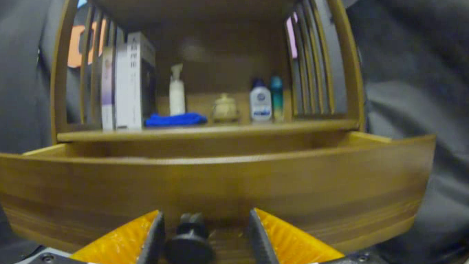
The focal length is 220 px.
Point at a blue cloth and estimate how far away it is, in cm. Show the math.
Location: (191, 118)
Opposite edges: (145, 120), (205, 118)
Size in the image = sqrt((205 - 145)^2 + (120 - 118)^2) = 60 px
Actual size: about 13.6 cm
Distance from the camera = focal length * actual size / size in the image = 220 * 13.6 / 60 = 49.9 cm
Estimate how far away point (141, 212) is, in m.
0.147
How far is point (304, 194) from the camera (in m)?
0.142
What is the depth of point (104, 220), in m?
0.148
